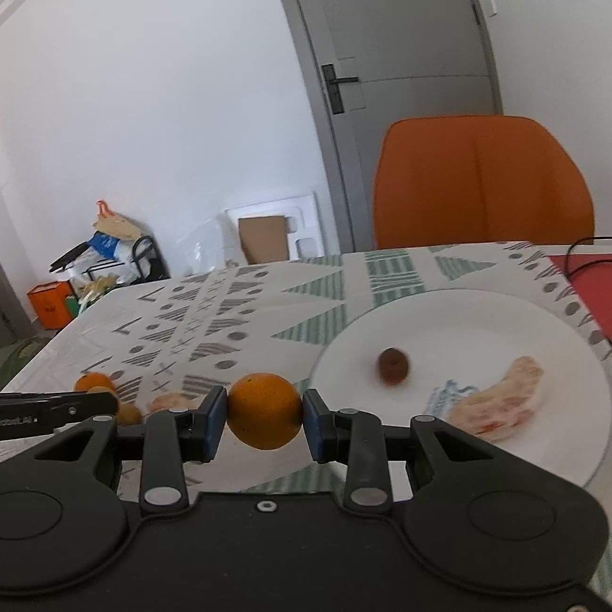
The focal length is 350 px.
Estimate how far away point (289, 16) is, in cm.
113.7
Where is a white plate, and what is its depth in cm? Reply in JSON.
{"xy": [464, 336], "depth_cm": 25.1}
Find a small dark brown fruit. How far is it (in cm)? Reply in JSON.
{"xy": [393, 362], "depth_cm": 24.0}
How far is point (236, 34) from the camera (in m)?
1.237
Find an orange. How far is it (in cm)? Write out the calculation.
Position in the image: (265, 413)
Opposite edges: (264, 373), (264, 449)
Size in the image = 449 - 373 = 76 px
True size ≈ 3.0 cm
Distance = focal length · true size / size in the image = 350 · 3.0 / 76 = 13.8 cm
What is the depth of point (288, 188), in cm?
161.5
